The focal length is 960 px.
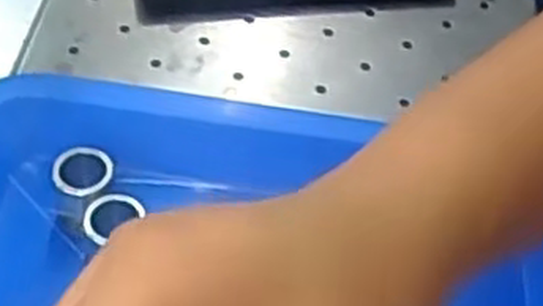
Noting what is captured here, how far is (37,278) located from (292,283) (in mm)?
204

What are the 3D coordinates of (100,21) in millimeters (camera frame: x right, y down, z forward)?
(-83, -64, 462)

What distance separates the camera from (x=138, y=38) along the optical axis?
456 millimetres

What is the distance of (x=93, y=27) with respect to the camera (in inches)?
18.05

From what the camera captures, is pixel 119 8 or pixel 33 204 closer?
pixel 33 204

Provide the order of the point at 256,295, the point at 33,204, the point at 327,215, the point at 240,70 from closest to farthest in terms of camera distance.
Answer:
the point at 256,295, the point at 327,215, the point at 33,204, the point at 240,70

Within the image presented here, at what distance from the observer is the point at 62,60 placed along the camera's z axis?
444 mm

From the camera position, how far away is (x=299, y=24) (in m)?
0.47

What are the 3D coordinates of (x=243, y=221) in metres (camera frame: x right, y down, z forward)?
(-0.006, 0.015, 0.209)

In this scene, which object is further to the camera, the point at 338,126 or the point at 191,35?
the point at 191,35

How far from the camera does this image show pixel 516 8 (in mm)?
492

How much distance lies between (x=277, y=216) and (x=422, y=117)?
0.249 ft

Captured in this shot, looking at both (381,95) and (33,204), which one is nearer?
(33,204)

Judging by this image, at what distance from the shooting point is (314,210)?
218 mm

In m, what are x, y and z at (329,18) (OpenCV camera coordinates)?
(0.029, -0.067, 0.475)

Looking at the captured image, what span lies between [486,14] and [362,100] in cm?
9.2

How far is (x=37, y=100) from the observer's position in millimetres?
384

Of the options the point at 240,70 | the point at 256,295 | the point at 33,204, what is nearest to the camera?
the point at 256,295

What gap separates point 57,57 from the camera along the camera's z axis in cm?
44.4

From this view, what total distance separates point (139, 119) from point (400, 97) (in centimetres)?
13.1

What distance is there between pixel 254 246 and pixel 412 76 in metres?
0.27

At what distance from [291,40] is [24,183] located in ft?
0.50

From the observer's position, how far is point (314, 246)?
0.686 ft
